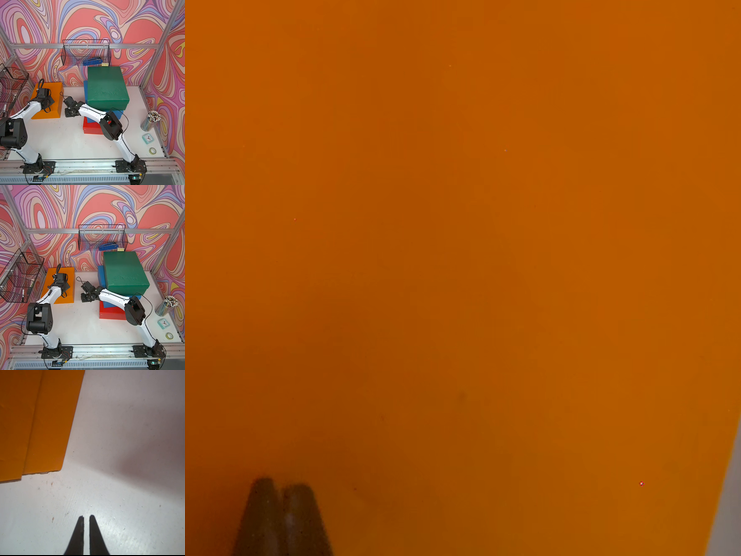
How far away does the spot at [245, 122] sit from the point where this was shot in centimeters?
9.7 cm.

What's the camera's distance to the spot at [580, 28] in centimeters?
14.0 cm.

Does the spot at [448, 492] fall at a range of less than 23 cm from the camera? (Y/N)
Y.

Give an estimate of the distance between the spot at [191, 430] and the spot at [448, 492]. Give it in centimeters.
4.7 cm.

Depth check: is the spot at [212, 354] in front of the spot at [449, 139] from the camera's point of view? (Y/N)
Y.

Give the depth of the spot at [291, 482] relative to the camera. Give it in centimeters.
9.5 cm.

